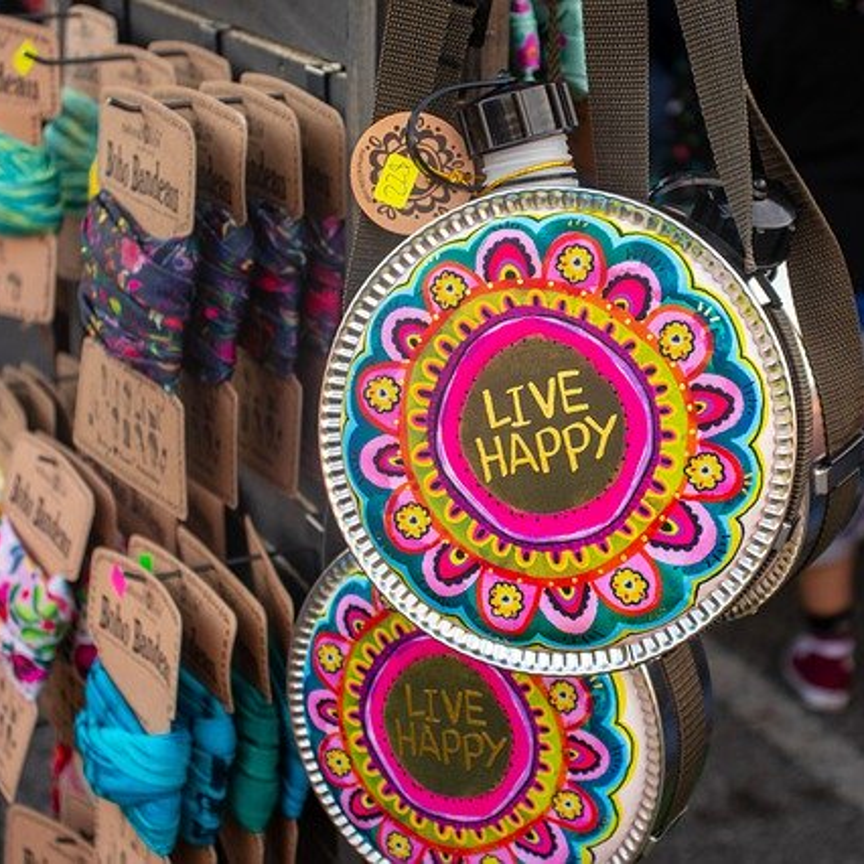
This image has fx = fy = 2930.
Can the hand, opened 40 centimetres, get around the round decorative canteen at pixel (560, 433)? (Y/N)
Y

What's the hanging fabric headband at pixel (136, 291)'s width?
58 millimetres, roughly.

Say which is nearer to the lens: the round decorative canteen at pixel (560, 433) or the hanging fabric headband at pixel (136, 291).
The round decorative canteen is closest.

